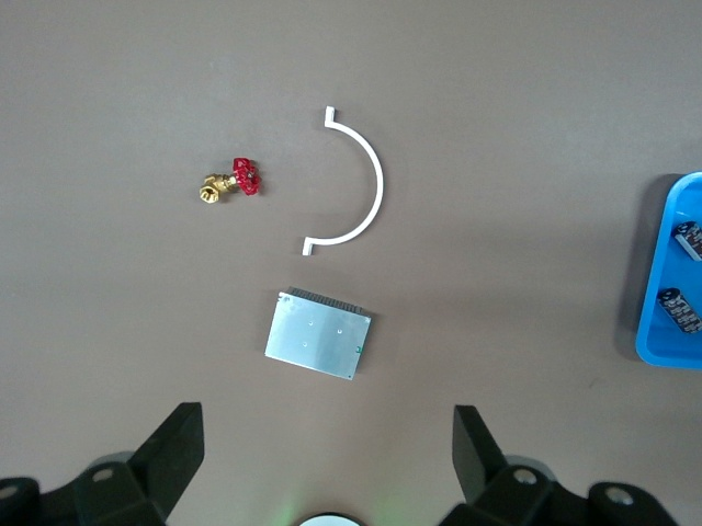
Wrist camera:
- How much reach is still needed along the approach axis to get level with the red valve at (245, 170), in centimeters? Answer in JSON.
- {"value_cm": 40.0}
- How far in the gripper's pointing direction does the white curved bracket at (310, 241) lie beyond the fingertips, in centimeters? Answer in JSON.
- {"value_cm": 41.8}
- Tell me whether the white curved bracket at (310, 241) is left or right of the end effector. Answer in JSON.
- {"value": "left"}
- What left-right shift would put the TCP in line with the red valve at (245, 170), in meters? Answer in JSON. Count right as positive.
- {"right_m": -0.132}
